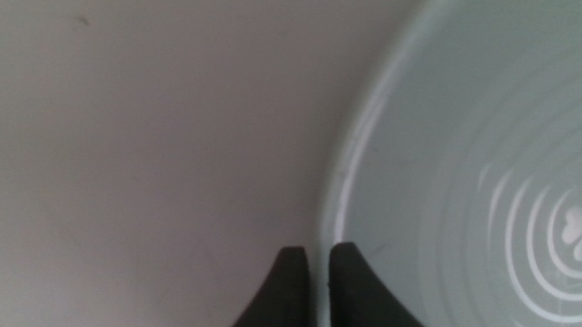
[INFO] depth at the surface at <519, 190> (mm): 138
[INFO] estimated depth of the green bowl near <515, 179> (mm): 138
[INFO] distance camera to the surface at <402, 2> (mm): 132
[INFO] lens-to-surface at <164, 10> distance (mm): 121
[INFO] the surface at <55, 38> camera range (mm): 117
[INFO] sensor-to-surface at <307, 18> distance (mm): 129
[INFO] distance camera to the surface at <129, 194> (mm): 125
